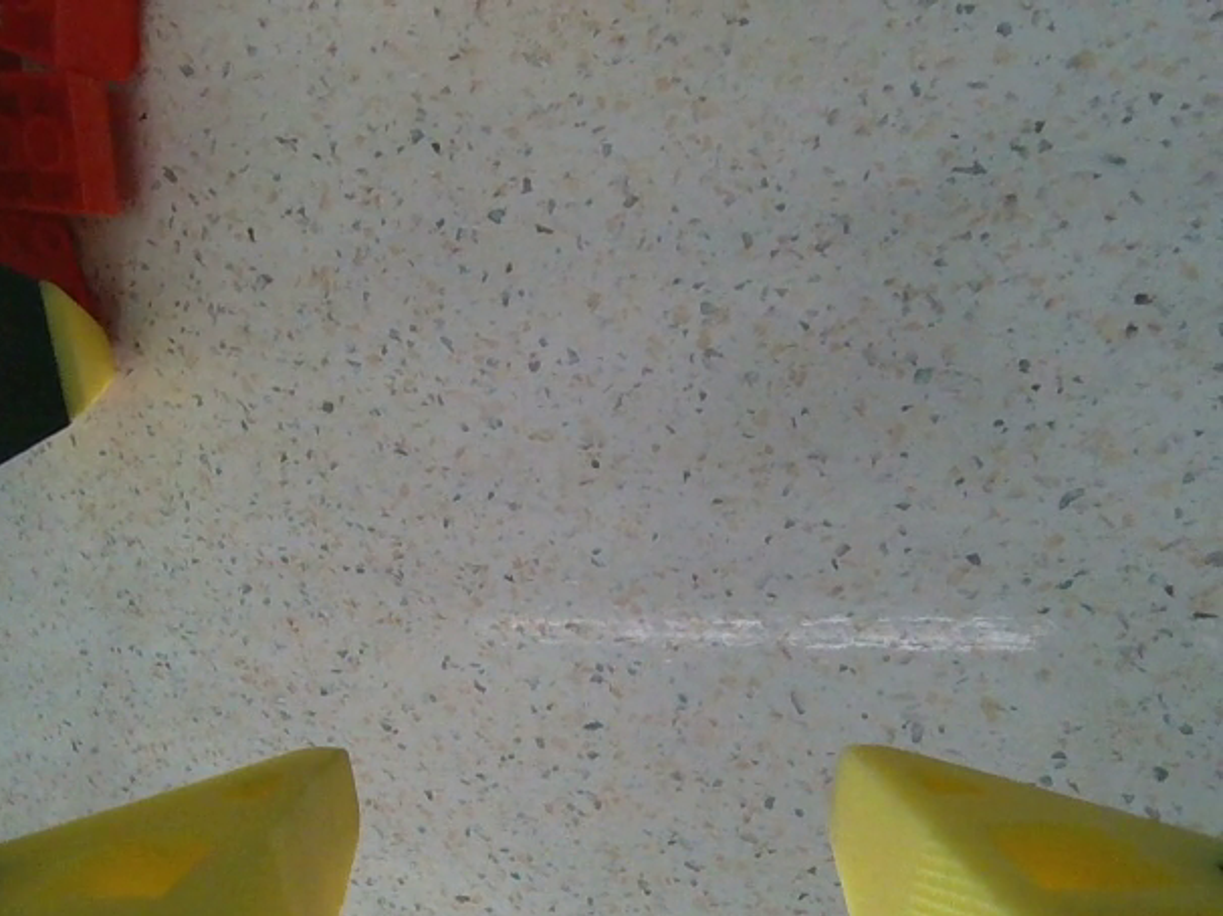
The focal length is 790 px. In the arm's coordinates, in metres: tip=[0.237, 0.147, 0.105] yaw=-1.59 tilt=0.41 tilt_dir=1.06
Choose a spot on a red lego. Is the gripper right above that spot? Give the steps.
Red lego: at (27, 136)
Spot straight below the gripper: (743, 537)
Gap right in the image ≈ -0.174 m
Gap up in the image ≈ 0.095 m
Image right, in the arm's axes = (cos(yaw), sin(yaw)) = (cos(-1.59), sin(-1.59)) = (-0.019, -1.000)
Image up, in the arm's axes = (-sin(yaw), cos(yaw)) = (1.000, -0.019)
Move = gap right * image right + gap up * image up = -0.174 * (-0.019, -1.000) + 0.095 * (1.000, -0.019) = (0.098, 0.172) m
Goal = tip + move = (0.237, 0.147) + (0.098, 0.172) = (0.335, 0.319) m
Length of the move = sqrt(0.098^2 + 0.172^2) = 0.198 m
Lined up (within 0.02 m)? 0.198 >= 0.02, so no
